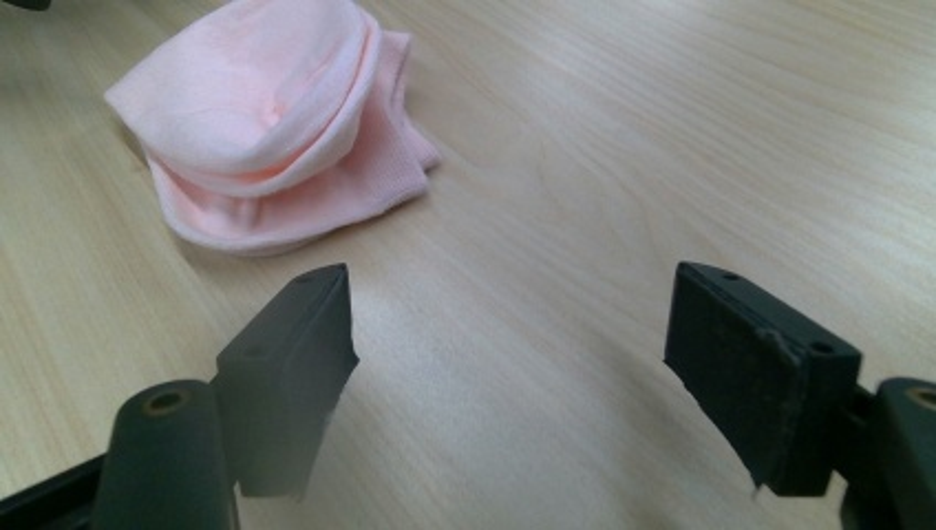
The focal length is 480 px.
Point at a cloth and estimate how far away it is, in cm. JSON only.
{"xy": [259, 104], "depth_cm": 15.1}
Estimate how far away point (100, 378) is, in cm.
11.7
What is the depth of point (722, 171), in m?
0.154
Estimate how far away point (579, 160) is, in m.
0.157
